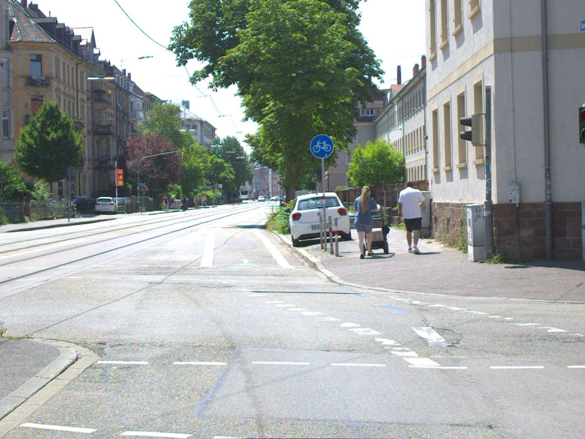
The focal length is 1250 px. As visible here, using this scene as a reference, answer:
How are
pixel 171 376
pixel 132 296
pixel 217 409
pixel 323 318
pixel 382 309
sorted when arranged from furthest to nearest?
pixel 132 296
pixel 382 309
pixel 323 318
pixel 171 376
pixel 217 409

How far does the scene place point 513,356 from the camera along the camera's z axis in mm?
12079

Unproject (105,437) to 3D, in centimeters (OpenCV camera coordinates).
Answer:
(-119, 138, 799)

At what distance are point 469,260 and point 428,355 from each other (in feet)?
42.1

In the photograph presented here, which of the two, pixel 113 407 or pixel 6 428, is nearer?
pixel 6 428

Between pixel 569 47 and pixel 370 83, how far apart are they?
118 feet

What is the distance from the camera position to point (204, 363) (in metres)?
11.3

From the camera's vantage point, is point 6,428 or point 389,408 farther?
point 389,408

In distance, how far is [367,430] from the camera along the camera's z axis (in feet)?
27.3

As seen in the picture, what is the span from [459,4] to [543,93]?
868 cm

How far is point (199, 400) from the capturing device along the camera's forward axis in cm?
931

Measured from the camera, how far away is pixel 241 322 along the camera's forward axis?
14.6 m

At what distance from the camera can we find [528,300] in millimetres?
18335

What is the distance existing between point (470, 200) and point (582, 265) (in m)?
6.92

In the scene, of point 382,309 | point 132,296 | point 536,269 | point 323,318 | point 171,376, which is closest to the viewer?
point 171,376

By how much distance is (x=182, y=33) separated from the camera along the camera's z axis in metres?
61.5

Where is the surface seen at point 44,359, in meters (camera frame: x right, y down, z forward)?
(-2.19, 1.22, 11.06)

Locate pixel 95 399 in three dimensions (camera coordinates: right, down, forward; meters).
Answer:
(-1.49, 1.35, 9.46)

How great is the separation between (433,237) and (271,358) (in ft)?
76.2

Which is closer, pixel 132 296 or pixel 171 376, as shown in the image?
pixel 171 376

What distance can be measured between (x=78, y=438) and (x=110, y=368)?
3045 millimetres

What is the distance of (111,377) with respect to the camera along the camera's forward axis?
10588 mm

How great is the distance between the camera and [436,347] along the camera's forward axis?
41.8 ft
